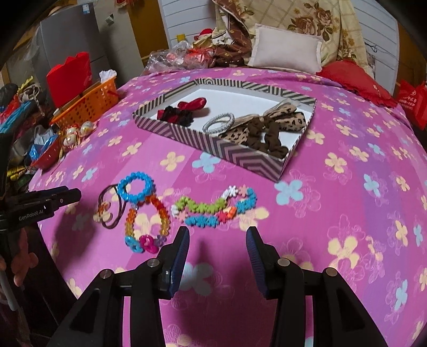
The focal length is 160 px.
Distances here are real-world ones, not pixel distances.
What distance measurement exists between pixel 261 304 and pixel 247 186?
0.128 meters

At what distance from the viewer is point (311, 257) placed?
12.8 centimetres

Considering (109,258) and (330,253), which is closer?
(330,253)

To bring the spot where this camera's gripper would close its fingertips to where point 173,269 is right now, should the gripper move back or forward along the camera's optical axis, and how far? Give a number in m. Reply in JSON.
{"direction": "back", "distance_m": 0.057}

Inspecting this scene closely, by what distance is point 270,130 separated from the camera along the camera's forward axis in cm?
21.2

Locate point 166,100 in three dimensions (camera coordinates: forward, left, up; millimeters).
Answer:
(354, 120, 222)

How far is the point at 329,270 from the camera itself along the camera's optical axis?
5.9 centimetres

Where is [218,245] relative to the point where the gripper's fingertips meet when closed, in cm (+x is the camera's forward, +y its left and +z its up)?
(2.3, -0.2, -1.7)

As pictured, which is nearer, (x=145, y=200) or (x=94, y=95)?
(x=145, y=200)

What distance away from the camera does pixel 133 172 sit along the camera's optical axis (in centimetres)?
23.6

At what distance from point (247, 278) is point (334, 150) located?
0.754 feet

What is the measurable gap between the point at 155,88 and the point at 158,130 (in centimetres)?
41.6

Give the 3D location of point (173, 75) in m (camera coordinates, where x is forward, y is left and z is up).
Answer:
(0.640, 0.198, 0.552)

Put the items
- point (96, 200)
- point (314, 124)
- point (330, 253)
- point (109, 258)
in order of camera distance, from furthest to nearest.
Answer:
point (314, 124) → point (96, 200) → point (109, 258) → point (330, 253)

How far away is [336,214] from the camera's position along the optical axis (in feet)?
0.484

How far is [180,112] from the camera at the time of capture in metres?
0.284

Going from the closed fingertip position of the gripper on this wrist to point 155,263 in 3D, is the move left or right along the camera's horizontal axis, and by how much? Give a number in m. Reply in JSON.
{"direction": "left", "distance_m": 0.032}

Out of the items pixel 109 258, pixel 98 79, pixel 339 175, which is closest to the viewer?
pixel 109 258

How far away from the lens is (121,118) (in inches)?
15.54

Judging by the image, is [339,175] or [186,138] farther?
[186,138]

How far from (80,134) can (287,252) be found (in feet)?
1.923

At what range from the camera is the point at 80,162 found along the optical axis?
300 mm

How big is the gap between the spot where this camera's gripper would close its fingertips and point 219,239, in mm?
29

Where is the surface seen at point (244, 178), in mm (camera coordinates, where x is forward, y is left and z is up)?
(198, -36, 14)

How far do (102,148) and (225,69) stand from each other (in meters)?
0.599

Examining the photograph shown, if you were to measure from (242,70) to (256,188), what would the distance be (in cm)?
55.0

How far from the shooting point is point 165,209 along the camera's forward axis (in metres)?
0.180
